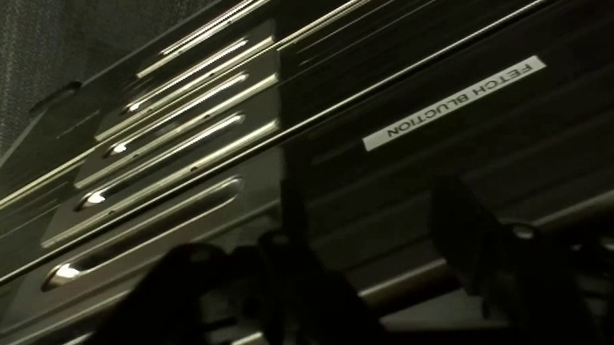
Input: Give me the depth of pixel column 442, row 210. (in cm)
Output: 16.4
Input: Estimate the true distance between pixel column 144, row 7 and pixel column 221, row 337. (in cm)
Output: 85.9
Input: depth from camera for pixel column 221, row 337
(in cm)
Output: 11.6
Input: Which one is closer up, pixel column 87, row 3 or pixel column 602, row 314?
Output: pixel column 602, row 314
